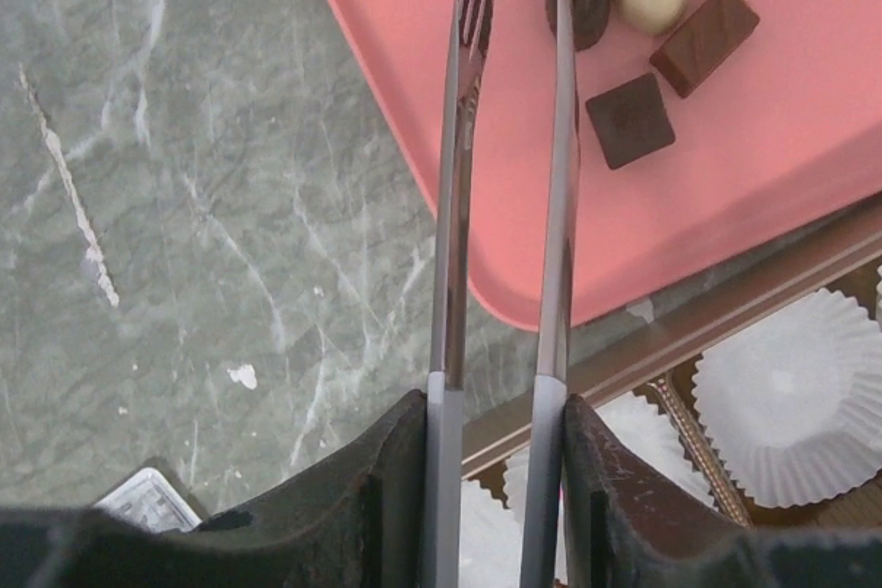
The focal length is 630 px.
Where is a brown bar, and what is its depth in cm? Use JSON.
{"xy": [721, 24], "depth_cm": 22.6}
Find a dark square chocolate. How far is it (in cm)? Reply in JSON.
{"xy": [628, 113], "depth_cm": 22.9}
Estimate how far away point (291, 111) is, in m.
0.257
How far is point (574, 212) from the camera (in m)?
0.138
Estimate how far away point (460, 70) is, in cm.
14.5
